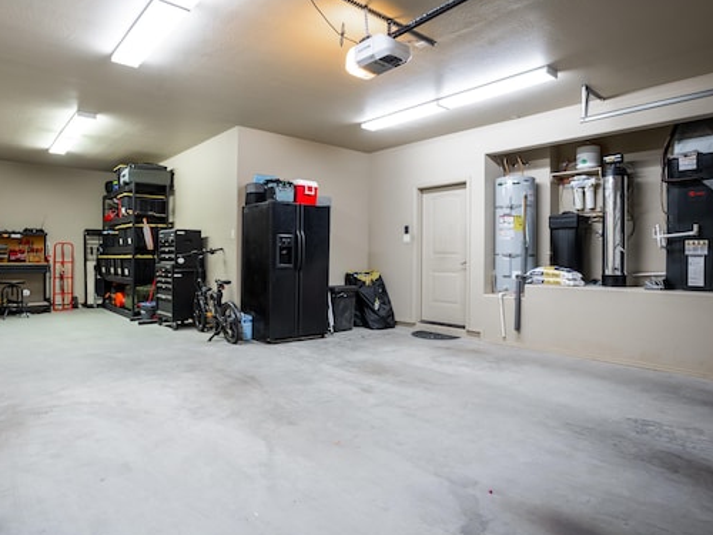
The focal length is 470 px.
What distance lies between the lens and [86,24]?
11.6ft

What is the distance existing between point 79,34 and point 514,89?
394 cm

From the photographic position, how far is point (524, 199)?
5.97 metres

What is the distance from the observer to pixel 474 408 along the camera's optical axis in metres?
3.36

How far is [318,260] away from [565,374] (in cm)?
311

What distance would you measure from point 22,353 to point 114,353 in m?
0.98

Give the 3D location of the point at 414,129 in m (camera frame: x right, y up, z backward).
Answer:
(0.78, 1.88, -6.39)

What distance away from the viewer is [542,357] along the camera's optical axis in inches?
203

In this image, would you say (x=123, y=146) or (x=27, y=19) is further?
(x=123, y=146)

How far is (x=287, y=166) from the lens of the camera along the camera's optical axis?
22.6ft

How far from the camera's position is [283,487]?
7.19 feet

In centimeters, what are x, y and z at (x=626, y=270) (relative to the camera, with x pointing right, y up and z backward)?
(302, -3, -531)

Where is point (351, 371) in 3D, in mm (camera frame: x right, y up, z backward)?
(-47, -971, -4381)

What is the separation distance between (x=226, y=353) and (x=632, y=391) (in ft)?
12.7

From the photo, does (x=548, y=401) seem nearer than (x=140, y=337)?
Yes

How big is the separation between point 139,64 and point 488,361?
4.40 meters

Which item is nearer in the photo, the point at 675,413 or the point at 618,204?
the point at 675,413

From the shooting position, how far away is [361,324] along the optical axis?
709cm

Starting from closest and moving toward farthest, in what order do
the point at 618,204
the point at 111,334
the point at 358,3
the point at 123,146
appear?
the point at 358,3
the point at 618,204
the point at 111,334
the point at 123,146

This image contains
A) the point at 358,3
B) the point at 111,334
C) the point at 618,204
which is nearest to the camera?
the point at 358,3

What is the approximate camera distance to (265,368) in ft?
14.6

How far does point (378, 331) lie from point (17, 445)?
4713mm

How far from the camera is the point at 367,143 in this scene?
283 inches
